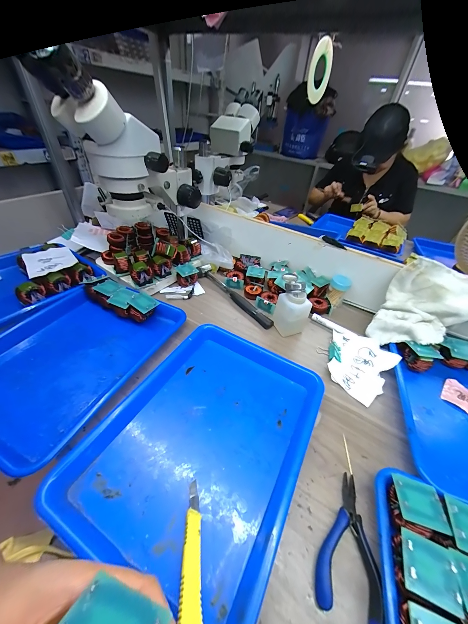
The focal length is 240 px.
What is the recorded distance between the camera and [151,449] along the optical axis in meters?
0.320

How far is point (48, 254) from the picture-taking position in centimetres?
57.2

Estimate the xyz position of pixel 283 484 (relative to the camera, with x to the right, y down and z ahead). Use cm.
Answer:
(6.0, 21.1, 28.8)

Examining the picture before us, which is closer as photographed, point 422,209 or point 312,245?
point 312,245

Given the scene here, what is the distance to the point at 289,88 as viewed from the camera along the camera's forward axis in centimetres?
177.4

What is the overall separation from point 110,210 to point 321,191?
1048 mm

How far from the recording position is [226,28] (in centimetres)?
63.4

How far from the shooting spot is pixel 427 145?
4.910ft

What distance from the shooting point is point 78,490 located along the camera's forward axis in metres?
0.277

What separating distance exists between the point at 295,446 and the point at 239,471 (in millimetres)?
83

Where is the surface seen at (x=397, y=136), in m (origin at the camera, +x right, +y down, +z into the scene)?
(0.644, -0.691, 0.927)

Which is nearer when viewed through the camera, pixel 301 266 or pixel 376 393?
pixel 376 393

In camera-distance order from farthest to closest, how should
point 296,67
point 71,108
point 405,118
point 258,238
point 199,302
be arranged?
1. point 296,67
2. point 405,118
3. point 258,238
4. point 199,302
5. point 71,108

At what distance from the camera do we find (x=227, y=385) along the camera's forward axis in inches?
15.90

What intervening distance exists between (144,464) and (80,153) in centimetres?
162.6

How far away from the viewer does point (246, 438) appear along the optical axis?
339 mm

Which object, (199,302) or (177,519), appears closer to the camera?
(177,519)

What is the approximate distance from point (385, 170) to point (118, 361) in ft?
4.533

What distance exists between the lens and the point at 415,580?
0.215m

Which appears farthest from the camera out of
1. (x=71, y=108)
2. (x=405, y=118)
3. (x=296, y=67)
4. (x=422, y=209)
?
(x=296, y=67)

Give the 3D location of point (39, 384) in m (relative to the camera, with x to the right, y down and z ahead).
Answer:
(-0.311, 0.116, 0.377)

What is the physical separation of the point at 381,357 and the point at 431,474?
197 mm

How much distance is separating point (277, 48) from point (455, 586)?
2324 millimetres
